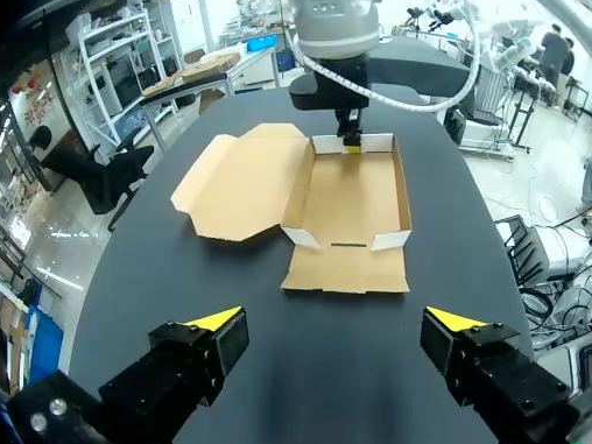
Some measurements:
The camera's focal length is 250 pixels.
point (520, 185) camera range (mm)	1217
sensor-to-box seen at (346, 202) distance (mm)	344
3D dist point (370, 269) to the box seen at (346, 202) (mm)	111
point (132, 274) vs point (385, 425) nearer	point (385, 425)
